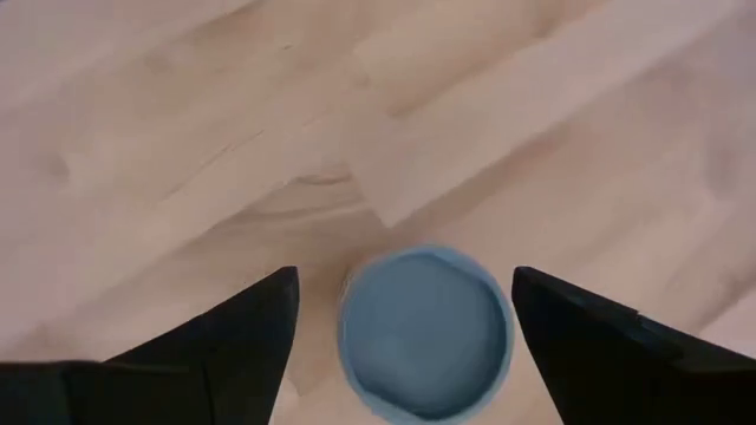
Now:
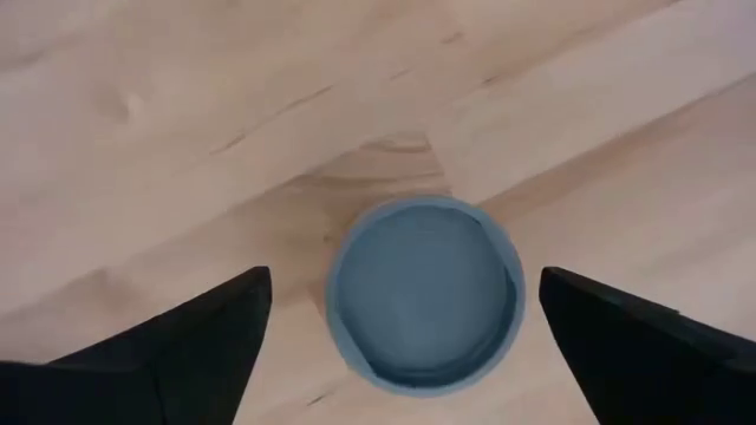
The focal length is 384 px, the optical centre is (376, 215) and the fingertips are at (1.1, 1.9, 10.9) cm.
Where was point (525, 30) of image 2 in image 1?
[421, 69]
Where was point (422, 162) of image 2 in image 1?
[345, 190]
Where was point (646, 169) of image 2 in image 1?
[542, 175]
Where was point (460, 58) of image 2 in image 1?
[369, 98]
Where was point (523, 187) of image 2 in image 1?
[439, 201]
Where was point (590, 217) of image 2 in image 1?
[502, 222]
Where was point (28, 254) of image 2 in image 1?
out of view
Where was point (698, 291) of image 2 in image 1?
[609, 280]
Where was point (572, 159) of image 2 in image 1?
[477, 173]
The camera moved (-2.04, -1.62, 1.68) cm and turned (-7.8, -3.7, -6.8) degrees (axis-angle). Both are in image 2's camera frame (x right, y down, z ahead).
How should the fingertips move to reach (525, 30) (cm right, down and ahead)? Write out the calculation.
In image 1: (421, 69)
Lens distortion: small
Without the rotation = (421, 69) rotated by (7.8, 3.7, 6.8) degrees = (472, 12)
Parallax in x = 472 - 525 = -53 px
Pixels from centre = 472 - 376 = 96 px
Depth = (focal length * move right - pixels from centre * move ahead) / parallax = (384 * (-2.04) - 96 * 1.68) / (-53) = (-783.36 - 161.28) / (-53) = -944.64 / (-53) = 17.8 cm
Right of the camera: about 7.0 cm
Down from the camera: about -8.7 cm
Offset = (right, down, depth) - fingertips = (7.0, -8.7, 17.8) - (1.1, 1.9, 10.9) = (5.9, -10.6, 6.9) cm
Between the fingers? no
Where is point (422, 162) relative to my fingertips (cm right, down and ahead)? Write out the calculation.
In image 1: (345, 190)
Lens distortion: small
Without the rotation = (345, 190) rotated by (7.8, 3.7, 6.8) degrees = (376, 135)
Parallax in x = 376 - 422 = -46 px
Pixels from centre = 376 - 376 = 0 px
Depth = (focal length * move right - pixels from centre * move ahead) / parallax = (384 * (-2.04) - 0 * 1.68) / (-46) = (-783.36 - 0) / (-46) = -783.36 / (-46) = 17.0 cm
Right of the camera = (x - centre x) * depth / focal length = (422 - 376) * 17.0 / 384 = 2.0 cm
Down from the camera = (y - centre y) * depth / focal length = (162 - 215) * 17.0 / 384 = -2.3 cm
Offset = (right, down, depth) - fingertips = (2.0, -2.3, 17.0) - (1.1, 1.9, 10.9) = (0.9, -4.2, 6.1) cm
Between the fingers? no
